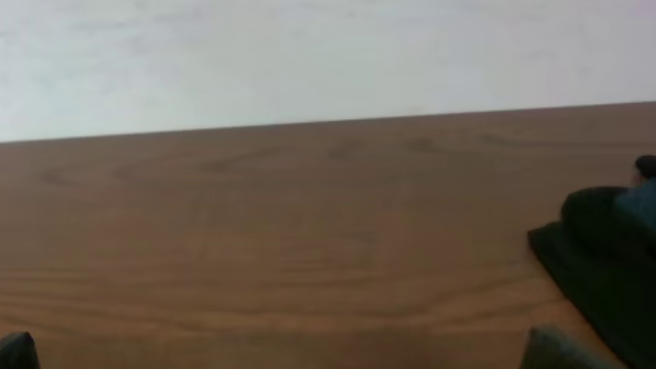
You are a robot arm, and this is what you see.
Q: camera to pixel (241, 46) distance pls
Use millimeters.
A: Pixel (241, 46) sits about 548 mm away.
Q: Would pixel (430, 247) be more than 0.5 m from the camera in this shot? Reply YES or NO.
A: NO
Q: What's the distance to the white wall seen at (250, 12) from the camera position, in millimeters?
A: Around 530 mm.
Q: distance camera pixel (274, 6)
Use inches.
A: The depth is 20.7 in.
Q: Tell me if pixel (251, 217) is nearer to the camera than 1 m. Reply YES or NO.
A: YES
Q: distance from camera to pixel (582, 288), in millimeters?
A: I'd estimate 335 mm.
